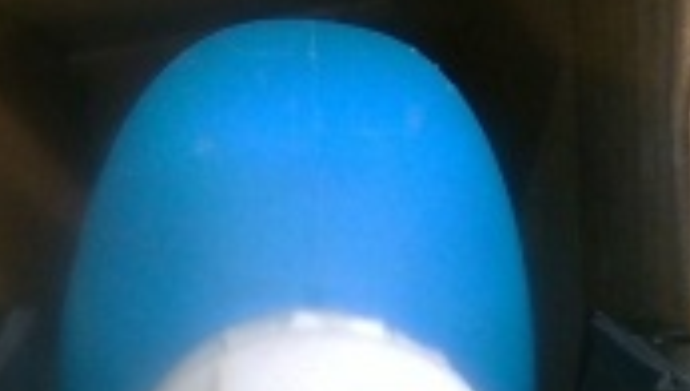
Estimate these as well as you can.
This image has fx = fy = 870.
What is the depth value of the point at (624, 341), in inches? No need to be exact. Its depth is about 3 inches.
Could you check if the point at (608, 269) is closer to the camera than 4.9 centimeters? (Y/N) N.
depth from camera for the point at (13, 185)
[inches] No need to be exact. 6 inches, roughly.
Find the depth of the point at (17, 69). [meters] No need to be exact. Close to 0.18 meters.
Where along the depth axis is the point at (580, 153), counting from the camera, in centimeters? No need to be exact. The depth is 13 centimeters.
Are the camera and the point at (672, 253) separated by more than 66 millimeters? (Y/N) Y.
